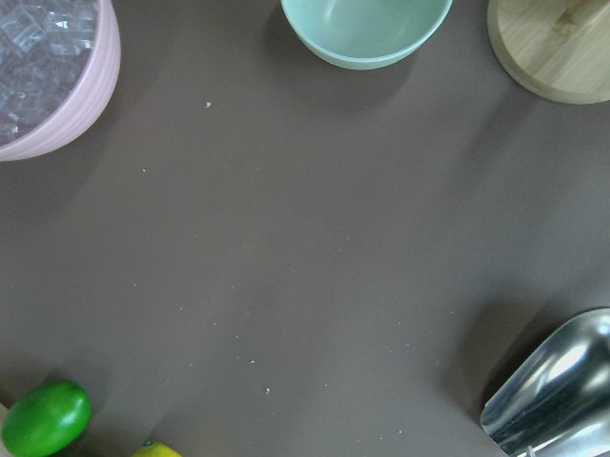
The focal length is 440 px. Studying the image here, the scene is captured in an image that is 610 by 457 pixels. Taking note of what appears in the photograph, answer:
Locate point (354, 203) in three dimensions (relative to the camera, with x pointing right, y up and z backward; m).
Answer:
(0.041, 0.021, -0.380)

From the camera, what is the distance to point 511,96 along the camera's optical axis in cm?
37.8

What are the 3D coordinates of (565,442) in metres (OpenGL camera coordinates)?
(0.197, -0.164, -0.334)

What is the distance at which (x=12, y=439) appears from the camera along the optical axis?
0.334 m

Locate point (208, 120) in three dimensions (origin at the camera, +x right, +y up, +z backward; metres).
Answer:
(-0.088, 0.096, -0.396)

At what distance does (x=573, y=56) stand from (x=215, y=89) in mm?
307

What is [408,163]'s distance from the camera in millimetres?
379

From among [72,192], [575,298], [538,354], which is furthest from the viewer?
[72,192]

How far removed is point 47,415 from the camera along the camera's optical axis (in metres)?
0.339

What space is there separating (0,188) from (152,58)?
18.5cm

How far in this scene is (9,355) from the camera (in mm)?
391

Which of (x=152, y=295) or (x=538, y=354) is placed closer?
(x=538, y=354)

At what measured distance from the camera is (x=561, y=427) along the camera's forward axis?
335 mm

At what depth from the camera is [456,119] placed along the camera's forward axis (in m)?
0.380

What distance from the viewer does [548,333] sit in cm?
35.9

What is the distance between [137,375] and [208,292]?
9.4 cm

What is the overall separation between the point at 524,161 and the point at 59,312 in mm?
425

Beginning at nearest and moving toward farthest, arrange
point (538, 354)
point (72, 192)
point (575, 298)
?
point (538, 354)
point (575, 298)
point (72, 192)

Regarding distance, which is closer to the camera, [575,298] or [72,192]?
[575,298]

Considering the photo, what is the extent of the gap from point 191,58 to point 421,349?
32.8 centimetres

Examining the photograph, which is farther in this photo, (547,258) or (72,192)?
(72,192)

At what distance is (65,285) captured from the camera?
392mm

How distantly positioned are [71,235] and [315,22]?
28.6 cm
